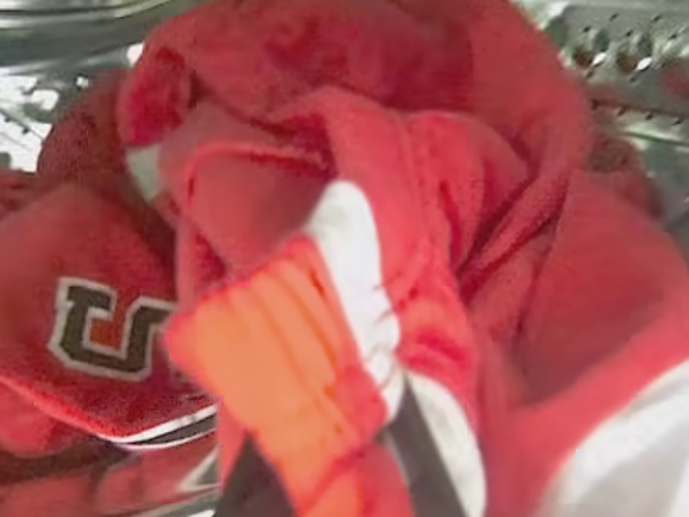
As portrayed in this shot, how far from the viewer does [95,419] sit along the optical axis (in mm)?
180

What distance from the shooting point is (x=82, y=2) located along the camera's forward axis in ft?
1.223

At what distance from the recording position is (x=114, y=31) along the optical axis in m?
0.372

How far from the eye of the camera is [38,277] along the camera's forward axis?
0.187 m
